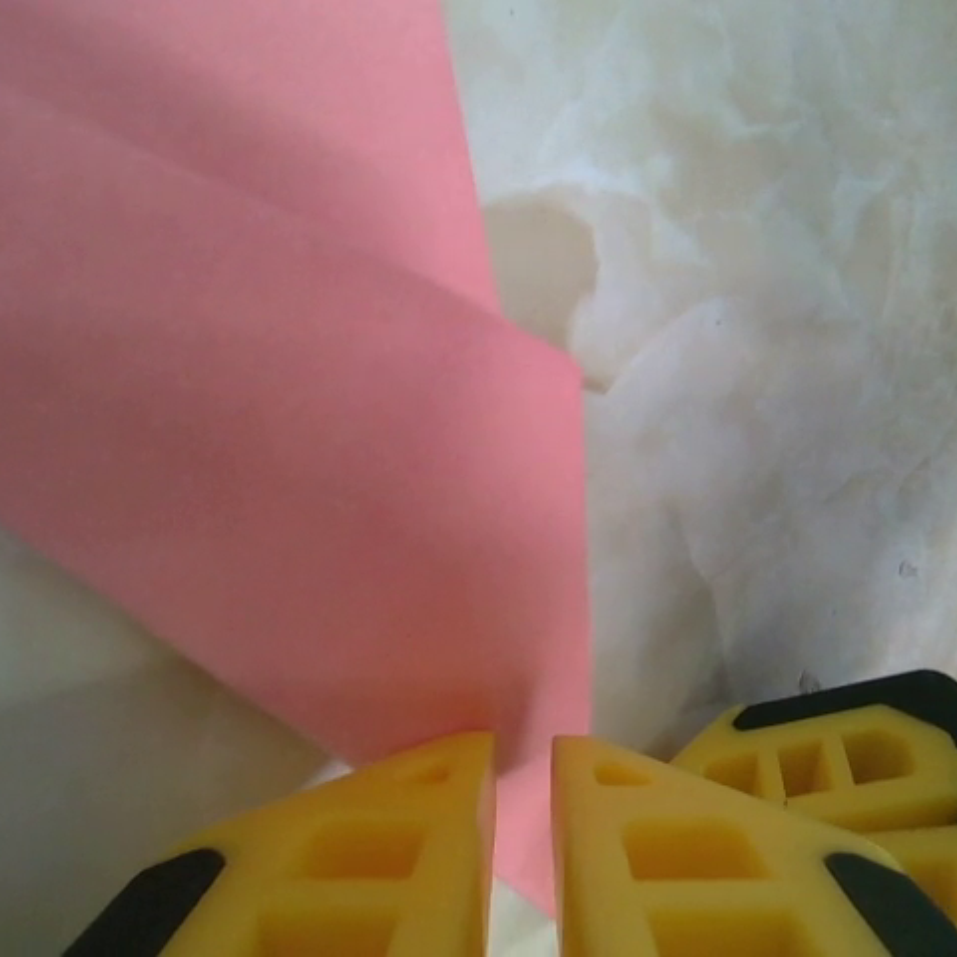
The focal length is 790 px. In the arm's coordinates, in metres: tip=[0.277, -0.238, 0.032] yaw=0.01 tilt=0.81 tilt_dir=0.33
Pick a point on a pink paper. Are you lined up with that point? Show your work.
Pink paper: at (282, 439)
Where the gripper would land if lowered vertically: (454, 729)
Error right in the picture ≈ -0.021 m
Error up in the picture ≈ 0.040 m
Picture right, in the arm's axes = (cos(yaw), sin(yaw)) = (cos(0.01), sin(0.01)) = (1.000, 0.010)
Picture up, in the arm's axes = (-sin(yaw), cos(yaw)) = (-0.010, 1.000)
Move = error right * picture right + error up * picture up = -0.021 * (1.000, 0.010) + 0.040 * (-0.010, 1.000) = (-0.021, 0.040) m
Target = tip + move = (0.277, -0.238) + (-0.021, 0.040) = (0.256, -0.198) m
Length of the move = sqrt((-0.021)^2 + 0.040^2) = 0.045 m
Lined up (within 0.02 m)? 0.045 >= 0.02, so no
